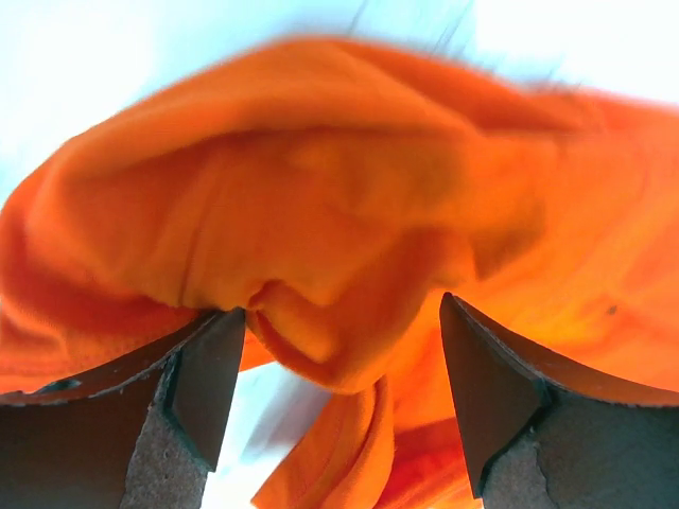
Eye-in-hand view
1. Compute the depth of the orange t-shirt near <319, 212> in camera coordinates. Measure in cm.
approximately 13.8 centimetres
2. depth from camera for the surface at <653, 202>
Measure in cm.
approximately 17.7 centimetres
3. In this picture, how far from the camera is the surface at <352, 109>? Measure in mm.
approximately 129 millimetres
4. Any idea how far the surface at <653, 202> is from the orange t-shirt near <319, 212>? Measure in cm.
approximately 14.7 centimetres
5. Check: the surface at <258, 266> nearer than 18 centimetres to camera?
yep
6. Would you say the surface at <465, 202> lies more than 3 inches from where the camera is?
yep
